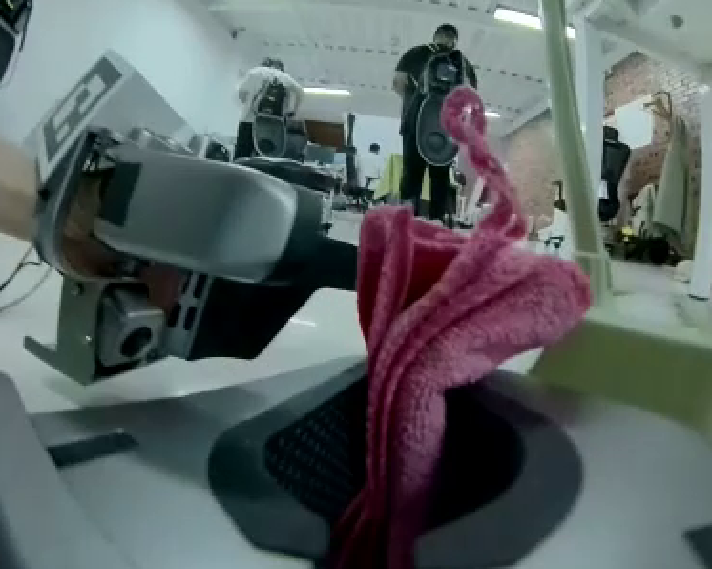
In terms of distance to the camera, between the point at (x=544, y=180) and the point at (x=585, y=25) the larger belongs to the point at (x=544, y=180).
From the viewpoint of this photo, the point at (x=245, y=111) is 2.4 meters away.
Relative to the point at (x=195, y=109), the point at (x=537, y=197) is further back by 0.6 meters.
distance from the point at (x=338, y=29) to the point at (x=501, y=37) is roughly 2.5 meters
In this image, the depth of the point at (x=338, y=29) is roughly 3.4 meters.
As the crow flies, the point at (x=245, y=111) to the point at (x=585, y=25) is 2.8 meters.
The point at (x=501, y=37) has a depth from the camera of 2.7 meters.
